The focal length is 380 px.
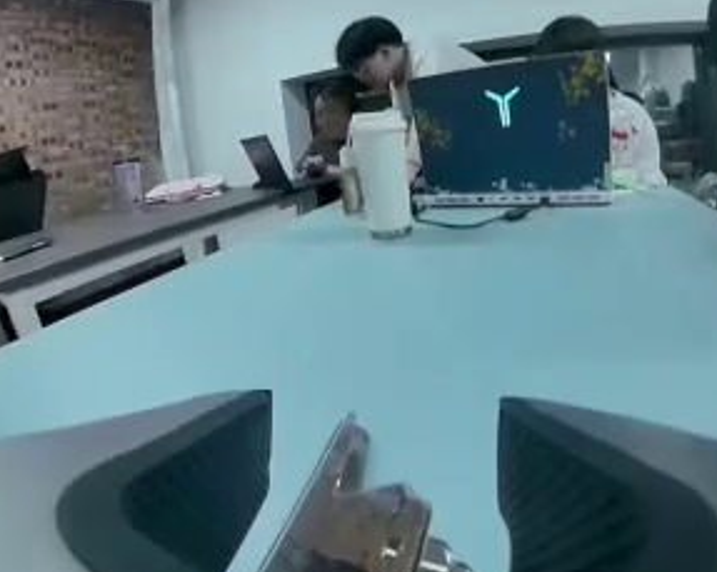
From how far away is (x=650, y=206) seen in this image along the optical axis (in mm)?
496

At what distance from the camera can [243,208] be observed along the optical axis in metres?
1.11

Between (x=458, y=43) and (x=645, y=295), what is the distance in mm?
1735

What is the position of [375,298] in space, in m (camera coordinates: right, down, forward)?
(0.017, 0.012, 0.368)

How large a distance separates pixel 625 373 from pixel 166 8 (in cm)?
297.4

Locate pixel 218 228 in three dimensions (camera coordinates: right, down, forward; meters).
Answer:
(-0.402, -0.155, 1.045)

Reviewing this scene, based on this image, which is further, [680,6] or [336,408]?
[680,6]

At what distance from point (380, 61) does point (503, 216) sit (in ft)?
2.81

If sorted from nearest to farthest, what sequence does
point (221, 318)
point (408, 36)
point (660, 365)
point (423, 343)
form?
point (660, 365) → point (423, 343) → point (221, 318) → point (408, 36)

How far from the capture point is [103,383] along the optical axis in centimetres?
28.2

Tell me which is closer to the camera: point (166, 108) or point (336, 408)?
point (336, 408)

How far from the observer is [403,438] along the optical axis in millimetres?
201

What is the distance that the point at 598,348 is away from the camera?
0.23 metres

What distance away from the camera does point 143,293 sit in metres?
0.46

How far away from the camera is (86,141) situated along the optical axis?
2.08 m

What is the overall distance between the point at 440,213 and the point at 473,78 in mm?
241

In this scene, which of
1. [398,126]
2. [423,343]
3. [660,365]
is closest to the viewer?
[660,365]

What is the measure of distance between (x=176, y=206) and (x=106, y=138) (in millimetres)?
1617

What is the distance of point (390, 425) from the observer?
0.21 metres

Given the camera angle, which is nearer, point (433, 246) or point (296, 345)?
point (296, 345)

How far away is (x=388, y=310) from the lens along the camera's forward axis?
0.34m

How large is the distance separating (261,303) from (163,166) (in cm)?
269.2

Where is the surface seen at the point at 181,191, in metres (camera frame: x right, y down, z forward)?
(-0.700, -0.349, 1.381)
